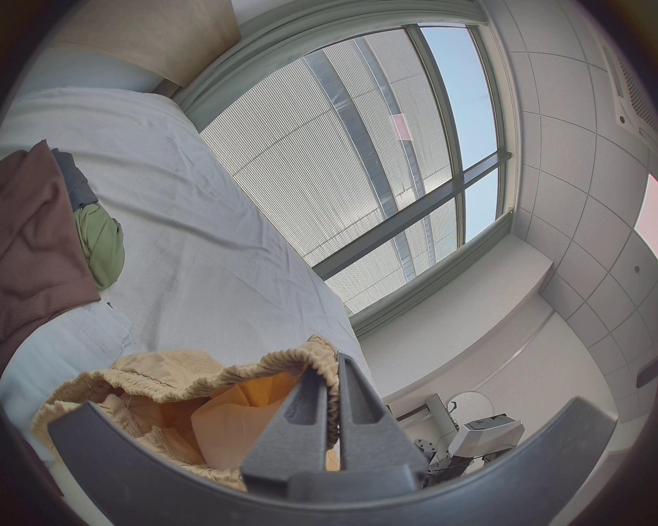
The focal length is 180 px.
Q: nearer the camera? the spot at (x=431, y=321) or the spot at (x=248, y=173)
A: The spot at (x=248, y=173)
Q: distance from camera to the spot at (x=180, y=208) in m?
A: 0.37 m
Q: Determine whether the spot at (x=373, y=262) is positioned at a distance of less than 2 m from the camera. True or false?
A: True
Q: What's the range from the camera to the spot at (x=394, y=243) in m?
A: 1.58 m
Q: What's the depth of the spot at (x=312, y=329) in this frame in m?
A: 0.73 m
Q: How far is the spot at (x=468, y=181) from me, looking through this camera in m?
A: 1.35 m
